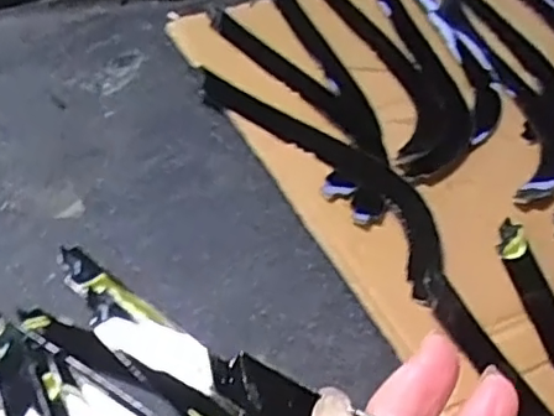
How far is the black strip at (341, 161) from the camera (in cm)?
41.2
